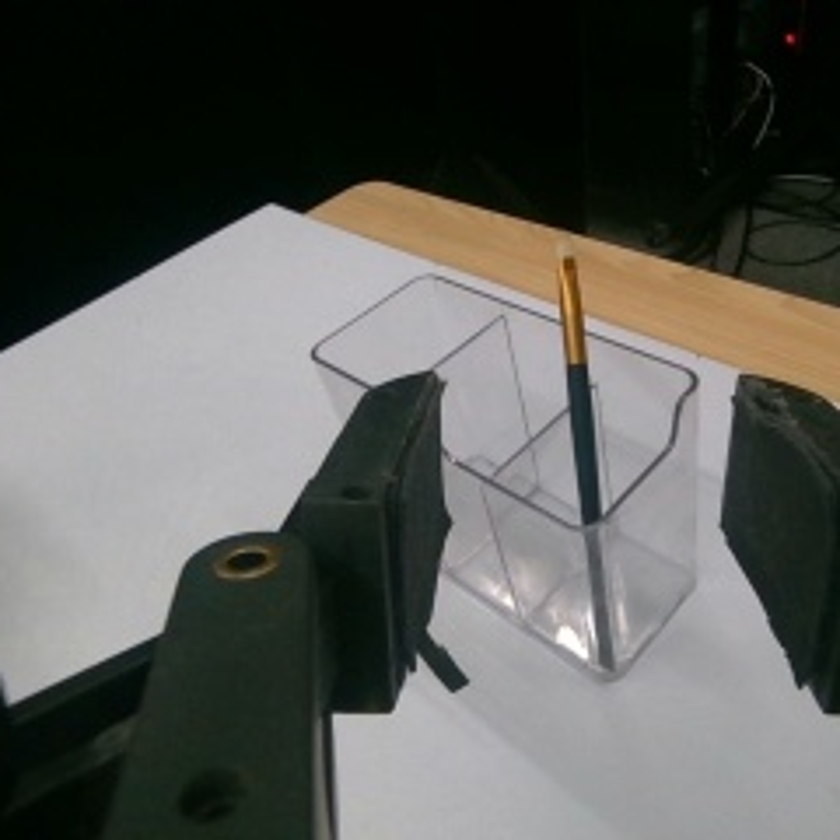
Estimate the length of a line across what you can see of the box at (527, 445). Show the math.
Physical size: about 15.5 cm
Edges: (349, 323), (695, 561)
Size in pixels = sqrt((695 - 349)^2 + (561 - 323)^2) = 420 px
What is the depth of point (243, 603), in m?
0.064
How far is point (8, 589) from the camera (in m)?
0.351
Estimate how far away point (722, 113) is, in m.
1.767
